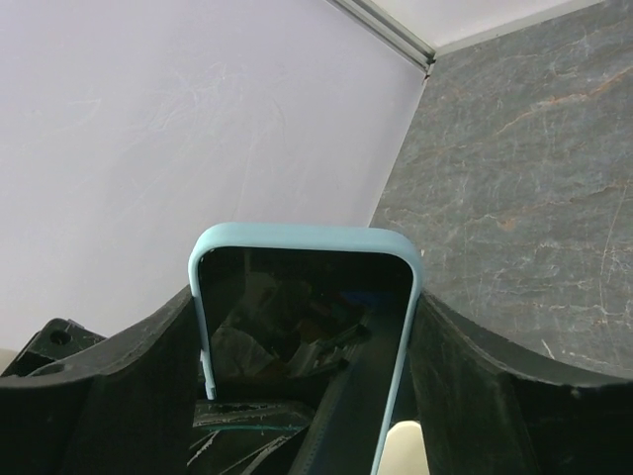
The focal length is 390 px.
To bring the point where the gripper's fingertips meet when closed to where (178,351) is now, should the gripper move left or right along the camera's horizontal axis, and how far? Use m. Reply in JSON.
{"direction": "left", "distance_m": 0.035}

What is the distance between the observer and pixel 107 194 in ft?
1.850

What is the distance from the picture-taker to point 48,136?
52.2 cm

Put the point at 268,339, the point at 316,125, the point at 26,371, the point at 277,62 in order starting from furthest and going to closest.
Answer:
the point at 316,125, the point at 277,62, the point at 26,371, the point at 268,339

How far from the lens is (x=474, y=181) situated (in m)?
0.496

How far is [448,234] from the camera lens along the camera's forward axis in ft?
1.654

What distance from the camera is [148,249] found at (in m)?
0.602

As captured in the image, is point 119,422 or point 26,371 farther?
point 26,371

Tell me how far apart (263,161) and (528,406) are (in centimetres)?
61.6

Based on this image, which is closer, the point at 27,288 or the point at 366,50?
the point at 27,288

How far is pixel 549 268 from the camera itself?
375 millimetres

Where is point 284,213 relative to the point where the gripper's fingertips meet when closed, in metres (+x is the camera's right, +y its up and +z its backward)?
(-0.051, 0.064, -0.528)

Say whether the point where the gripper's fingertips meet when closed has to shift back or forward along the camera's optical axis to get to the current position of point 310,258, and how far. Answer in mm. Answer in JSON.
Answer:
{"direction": "back", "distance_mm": 28}

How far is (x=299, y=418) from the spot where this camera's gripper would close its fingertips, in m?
0.051

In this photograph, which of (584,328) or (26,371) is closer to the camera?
(26,371)

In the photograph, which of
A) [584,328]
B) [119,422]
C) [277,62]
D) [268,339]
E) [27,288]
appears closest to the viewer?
[119,422]

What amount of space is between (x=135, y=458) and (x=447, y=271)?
0.454m

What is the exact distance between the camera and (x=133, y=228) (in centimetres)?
58.7

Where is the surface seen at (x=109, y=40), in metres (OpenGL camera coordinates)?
(-0.284, 0.274, -0.529)

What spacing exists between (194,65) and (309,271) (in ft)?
1.824

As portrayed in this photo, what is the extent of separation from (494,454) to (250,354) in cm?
9.1

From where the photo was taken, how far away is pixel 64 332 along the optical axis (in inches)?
6.90

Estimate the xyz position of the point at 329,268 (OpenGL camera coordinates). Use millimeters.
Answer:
(5, -10, -124)

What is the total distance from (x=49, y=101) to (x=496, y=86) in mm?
601

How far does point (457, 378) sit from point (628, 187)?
35.7 cm

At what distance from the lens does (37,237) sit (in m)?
0.537

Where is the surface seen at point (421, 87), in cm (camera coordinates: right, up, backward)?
(20.2, 28.4, -72.5)
